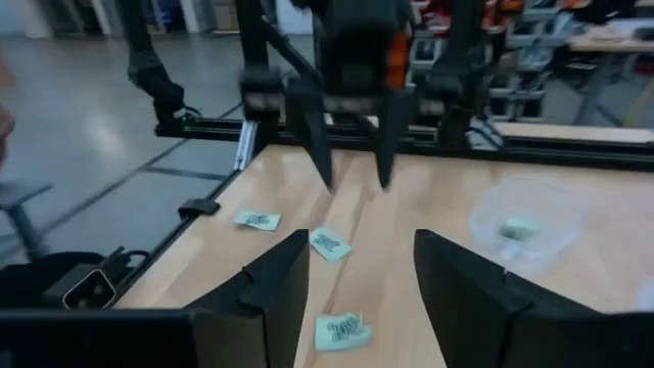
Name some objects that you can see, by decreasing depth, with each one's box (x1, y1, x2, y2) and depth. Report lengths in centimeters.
- gray stool: [0, 181, 52, 262], 70.5 cm
- green paper packet: [234, 211, 281, 231], 45.9 cm
- clear plastic bowl: [469, 178, 583, 274], 43.9 cm
- green paper packet: [310, 227, 353, 263], 41.9 cm
- green paper packet: [499, 218, 540, 241], 41.7 cm
- green paper packet: [315, 313, 372, 352], 31.2 cm

